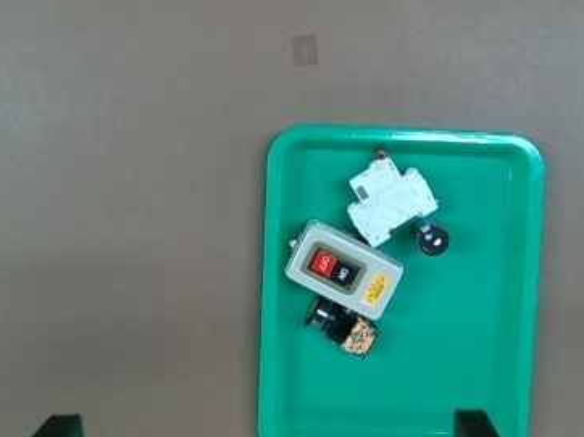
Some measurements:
At which pixel can you see a green tray, and how far away, in centimeters? If it isn't there, say absent.
Answer:
(500, 278), 61.9 centimetres
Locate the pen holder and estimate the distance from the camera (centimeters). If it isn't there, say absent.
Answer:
absent
